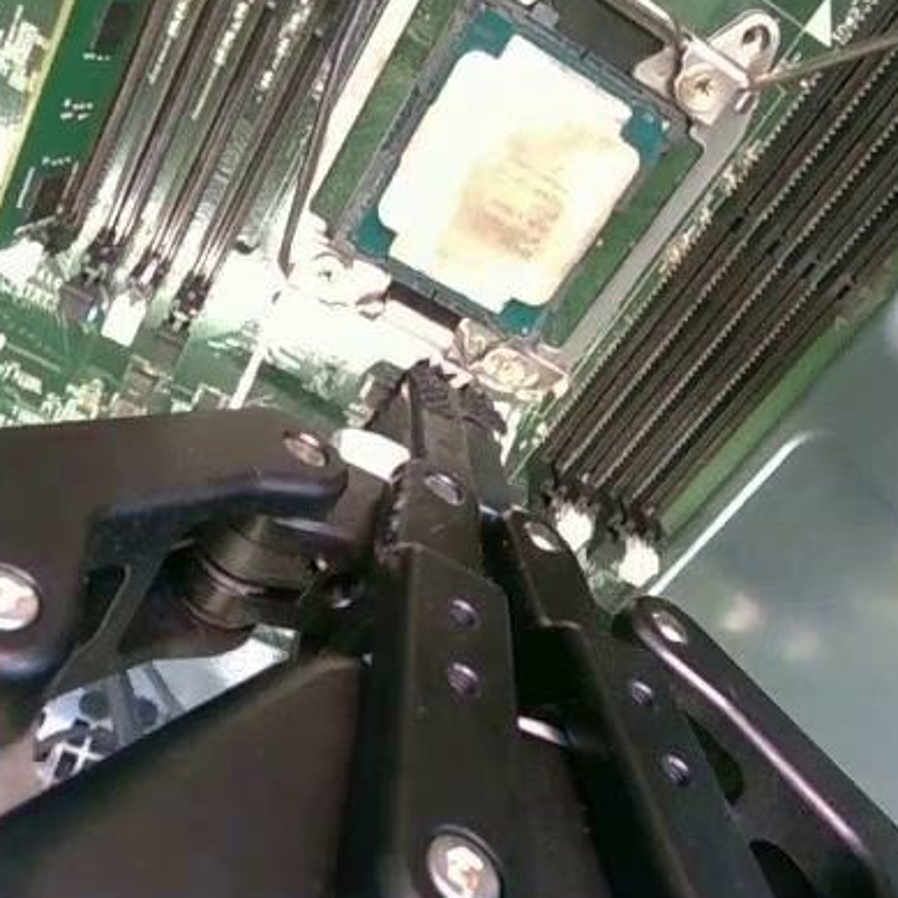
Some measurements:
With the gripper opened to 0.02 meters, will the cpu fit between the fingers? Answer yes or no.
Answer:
No
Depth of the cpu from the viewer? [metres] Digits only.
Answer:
0.182
